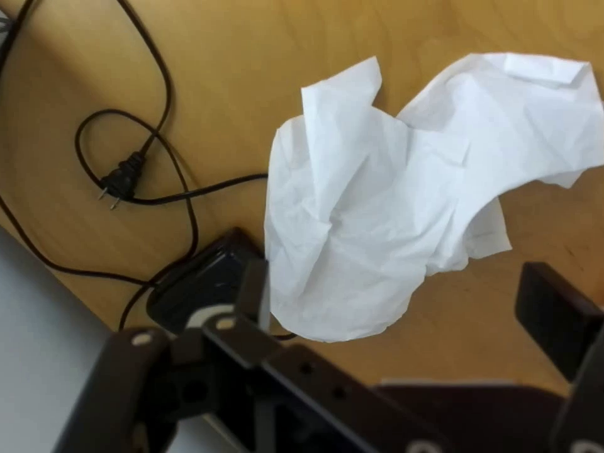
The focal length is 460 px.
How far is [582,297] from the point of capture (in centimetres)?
13.0

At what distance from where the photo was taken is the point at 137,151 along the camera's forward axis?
14.42 inches

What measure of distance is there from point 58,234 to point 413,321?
1.041ft

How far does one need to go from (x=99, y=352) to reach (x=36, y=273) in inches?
3.74

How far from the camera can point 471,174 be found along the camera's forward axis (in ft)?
0.98

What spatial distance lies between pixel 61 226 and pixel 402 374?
32.9 centimetres

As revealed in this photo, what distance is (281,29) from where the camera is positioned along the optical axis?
1.064 ft

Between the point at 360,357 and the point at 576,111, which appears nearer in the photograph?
the point at 576,111

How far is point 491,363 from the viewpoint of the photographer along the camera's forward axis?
0.41m

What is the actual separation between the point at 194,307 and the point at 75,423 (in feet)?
1.00

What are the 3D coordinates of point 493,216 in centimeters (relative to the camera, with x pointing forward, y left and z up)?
(34.6, -14.4, 0.7)

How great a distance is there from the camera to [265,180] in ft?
1.20

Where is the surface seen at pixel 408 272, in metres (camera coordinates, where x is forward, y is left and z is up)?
(0.305, -0.071, -0.031)

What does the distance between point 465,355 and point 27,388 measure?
37.2 cm

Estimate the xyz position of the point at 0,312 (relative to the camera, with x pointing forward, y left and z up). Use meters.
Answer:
(0.397, 0.259, -0.074)

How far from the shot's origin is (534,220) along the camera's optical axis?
0.36m

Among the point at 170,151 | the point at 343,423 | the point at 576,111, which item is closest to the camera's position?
the point at 343,423

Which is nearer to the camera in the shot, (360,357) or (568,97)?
(568,97)

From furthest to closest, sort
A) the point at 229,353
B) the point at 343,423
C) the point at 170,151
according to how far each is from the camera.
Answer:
1. the point at 170,151
2. the point at 229,353
3. the point at 343,423

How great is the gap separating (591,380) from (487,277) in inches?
12.13

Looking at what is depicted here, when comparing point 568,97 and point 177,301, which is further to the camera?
point 177,301

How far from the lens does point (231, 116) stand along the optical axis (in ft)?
1.15

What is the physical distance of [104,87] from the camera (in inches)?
13.80
